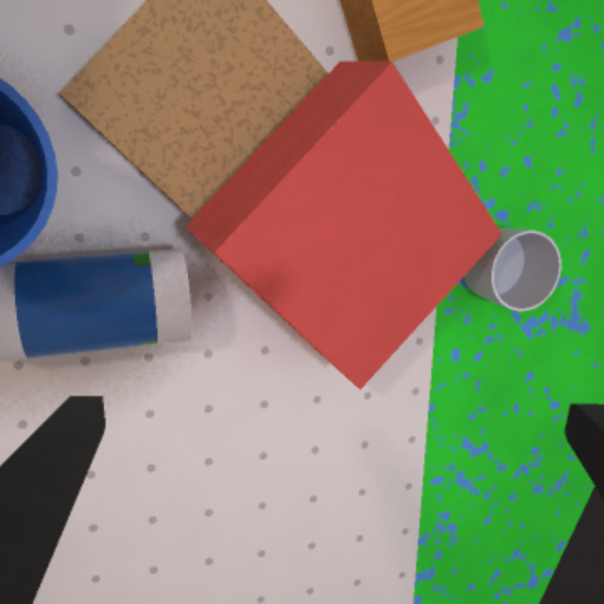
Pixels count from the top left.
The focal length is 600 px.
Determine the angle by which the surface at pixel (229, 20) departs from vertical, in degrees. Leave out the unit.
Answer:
90
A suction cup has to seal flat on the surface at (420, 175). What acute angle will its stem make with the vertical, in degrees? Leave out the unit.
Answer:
12
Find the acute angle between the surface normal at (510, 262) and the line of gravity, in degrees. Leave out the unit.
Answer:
0
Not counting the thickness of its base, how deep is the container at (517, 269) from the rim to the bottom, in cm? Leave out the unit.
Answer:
3
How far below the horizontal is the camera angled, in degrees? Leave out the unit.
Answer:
68
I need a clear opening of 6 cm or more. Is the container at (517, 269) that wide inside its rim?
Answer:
No
